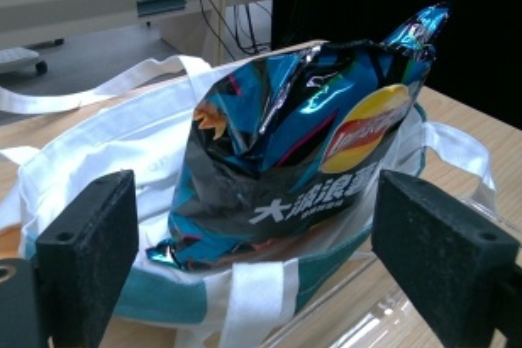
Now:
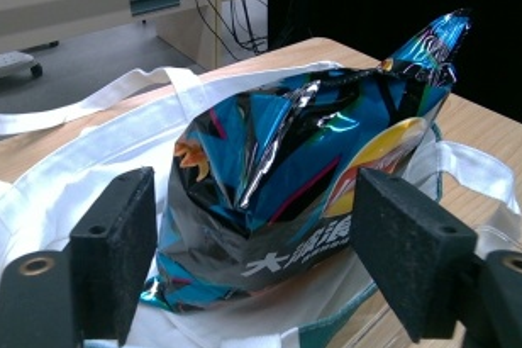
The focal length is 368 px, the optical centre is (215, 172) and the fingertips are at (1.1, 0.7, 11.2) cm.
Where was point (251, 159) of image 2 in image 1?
[265, 107]
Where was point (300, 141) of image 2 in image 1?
[305, 97]
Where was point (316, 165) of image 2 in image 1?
[317, 117]
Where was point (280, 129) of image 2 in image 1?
[290, 79]
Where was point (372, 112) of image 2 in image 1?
[364, 76]
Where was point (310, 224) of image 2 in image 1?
[310, 176]
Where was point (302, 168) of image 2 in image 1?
[306, 119]
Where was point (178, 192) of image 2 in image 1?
[197, 151]
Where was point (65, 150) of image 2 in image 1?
[86, 124]
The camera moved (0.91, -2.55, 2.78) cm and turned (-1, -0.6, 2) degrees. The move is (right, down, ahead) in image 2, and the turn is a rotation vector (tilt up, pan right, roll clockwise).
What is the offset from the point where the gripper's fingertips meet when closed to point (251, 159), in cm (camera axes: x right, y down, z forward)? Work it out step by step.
Match in image 1: (265, 107)
Lens distortion: small
With the camera's turn undone = (265, 107) rotated by (1, 0.6, -2) degrees = (267, 98)
Parallax in y = 98 - 159 = -61 px
Pixels from centre = 98 - 172 = -74 px
Depth = (focal length * move down - pixels from centre * move ahead) / parallax = (368 * (-2.55) - (-74) * 2.78) / (-61) = (-938.4 - (-205.72)) / (-61) = -732.68 / (-61) = 12.0 cm
Right of the camera = (x - centre x) * depth / focal length = (251 - 215) * 12.0 / 368 = 1.2 cm
Down from the camera = (y - centre y) * depth / focal length = (159 - 172) * 12.0 / 368 = -0.4 cm
From the fingertips = (right, down, depth) - fingertips = (1.2, -0.4, 12.0) - (1.1, 0.7, 11.2) = (0.1, -1.1, 0.8) cm
Between the fingers? maybe
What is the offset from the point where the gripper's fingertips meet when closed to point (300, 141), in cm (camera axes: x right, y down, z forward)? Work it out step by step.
Match in image 1: (305, 97)
Lens distortion: small
With the camera's turn undone = (305, 97) rotated by (1, 0.6, -2) degrees = (307, 87)
Parallax in y = 87 - 141 = -54 px
Pixels from centre = 87 - 172 = -85 px
Depth = (focal length * move down - pixels from centre * move ahead) / parallax = (368 * (-2.55) - (-85) * 2.78) / (-54) = (-938.4 - (-236.3)) / (-54) = -702.1 / (-54) = 13.0 cm
Right of the camera = (x - centre x) * depth / focal length = (300 - 215) * 13.0 / 368 = 3.0 cm
Down from the camera = (y - centre y) * depth / focal length = (141 - 172) * 13.0 / 368 = -1.1 cm
From the fingertips = (right, down, depth) - fingertips = (3.0, -1.1, 13.0) - (1.1, 0.7, 11.2) = (1.9, -1.8, 1.8) cm
Between the fingers? no
